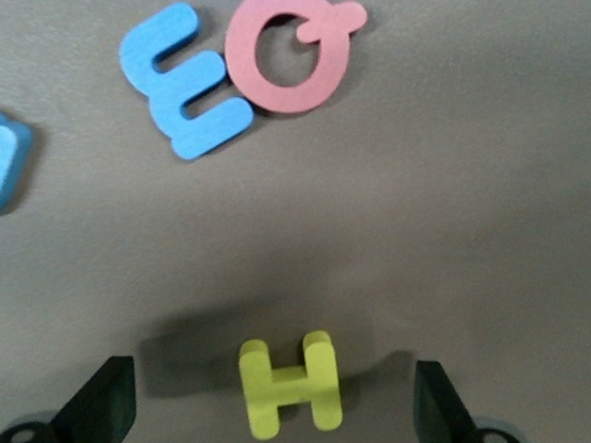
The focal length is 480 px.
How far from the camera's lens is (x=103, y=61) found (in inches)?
5.05

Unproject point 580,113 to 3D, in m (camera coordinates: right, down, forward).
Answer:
(0.084, -0.032, 0.137)

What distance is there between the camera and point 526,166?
140 millimetres

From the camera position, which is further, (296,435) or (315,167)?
(296,435)

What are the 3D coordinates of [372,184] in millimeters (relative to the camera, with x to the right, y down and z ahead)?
(23, -11, 140)

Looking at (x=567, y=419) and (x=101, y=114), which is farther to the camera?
(x=567, y=419)

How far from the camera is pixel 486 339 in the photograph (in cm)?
15.5

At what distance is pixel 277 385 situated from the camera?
14.8 cm

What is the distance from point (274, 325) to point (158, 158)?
0.062 meters

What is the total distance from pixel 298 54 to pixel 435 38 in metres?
0.039

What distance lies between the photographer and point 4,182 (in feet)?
0.425

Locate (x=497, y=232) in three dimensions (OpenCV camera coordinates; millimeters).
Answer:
(62, 3, 145)

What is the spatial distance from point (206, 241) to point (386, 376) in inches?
2.90

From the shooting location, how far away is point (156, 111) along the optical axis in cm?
12.5

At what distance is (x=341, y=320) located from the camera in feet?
0.496

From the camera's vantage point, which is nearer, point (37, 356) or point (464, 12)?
point (464, 12)

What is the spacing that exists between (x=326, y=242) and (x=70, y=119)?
0.081 metres

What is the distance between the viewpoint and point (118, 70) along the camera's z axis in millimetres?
129

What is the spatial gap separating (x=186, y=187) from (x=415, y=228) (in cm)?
6.9

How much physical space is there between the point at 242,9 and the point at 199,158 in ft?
0.139

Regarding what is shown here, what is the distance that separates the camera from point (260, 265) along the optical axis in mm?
145
